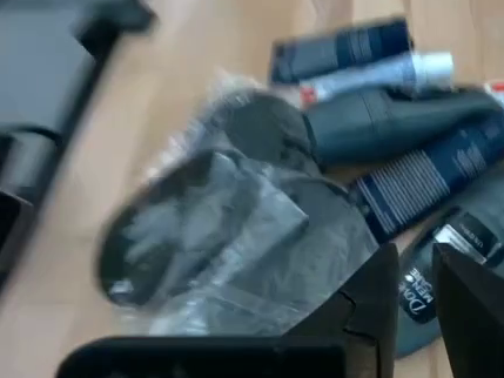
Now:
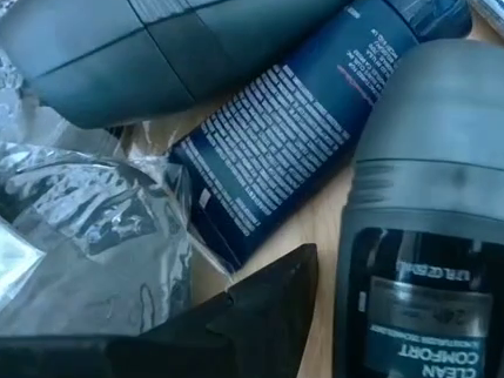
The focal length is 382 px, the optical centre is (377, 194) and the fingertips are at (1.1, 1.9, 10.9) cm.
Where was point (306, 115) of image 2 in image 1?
[430, 177]
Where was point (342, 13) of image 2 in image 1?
[457, 132]
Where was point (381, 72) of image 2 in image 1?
[472, 162]
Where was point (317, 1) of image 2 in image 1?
[445, 124]
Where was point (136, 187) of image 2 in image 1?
[341, 199]
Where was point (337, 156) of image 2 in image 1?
[441, 201]
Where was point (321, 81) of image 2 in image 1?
[441, 162]
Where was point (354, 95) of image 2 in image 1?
[457, 172]
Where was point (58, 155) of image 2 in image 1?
[317, 178]
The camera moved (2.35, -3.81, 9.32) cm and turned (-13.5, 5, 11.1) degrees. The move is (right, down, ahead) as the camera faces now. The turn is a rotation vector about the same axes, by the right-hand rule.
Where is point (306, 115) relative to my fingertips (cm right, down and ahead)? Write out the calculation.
Same point in image 1: (430, 177)
Lens distortion: small
With the camera's turn undone = (430, 177) rotated by (13.5, -5, -11.1) degrees = (385, 78)
Parallax in x = 385 − 306 = 79 px
Pixels from centre = 385 − 377 = 8 px
Depth = (focal length × move right − pixels from centre × move ahead) / parallax = (382 × 2.35 − 8 × 9.32) / 79 = (897.7 − 74.56) / 79 = 823.14 / 79 = 10.4 cm
Right of the camera = (x − centre x) × depth / focal length = (306 − 377) × 10.4 / 382 = -1.9 cm
Down from the camera = (y − centre y) × depth / focal length = (115 − 194) × 10.4 / 382 = -2.2 cm
From the fingertips = (right, down, depth) − fingertips = (-1.9, -2.2, 10.4) − (1.1, 1.9, 10.9) = (-3.0, -4.1, -0.5) cm
Would closing now pinch that exact spot? no
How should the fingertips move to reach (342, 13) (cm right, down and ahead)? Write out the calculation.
Same point in image 1: (457, 132)
Lens distortion: small
With the camera's turn undone = (457, 132) rotated by (13.5, -5, -11.1) degrees = (404, 24)
Parallax in x = 404 − 342 = 62 px
Pixels from centre = 404 − 377 = 27 px
Depth = (focal length × move right − pixels from centre × move ahead) / parallax = (382 × 2.35 − 27 × 9.32) / 62 = (897.7 − 251.64) / 62 = 646.06 / 62 = 10.4 cm
Right of the camera = (x − centre x) × depth / focal length = (342 − 377) × 10.4 / 382 = -1.0 cm
Down from the camera = (y − centre y) × depth / focal length = (13 − 194) × 10.4 / 382 = -4.9 cm
From the fingertips = (right, down, depth) − fingertips = (-1.0, -4.9, 10.4) − (1.1, 1.9, 10.9) = (-2.1, -6.8, -0.5) cm
Would closing now pinch that exact spot? no
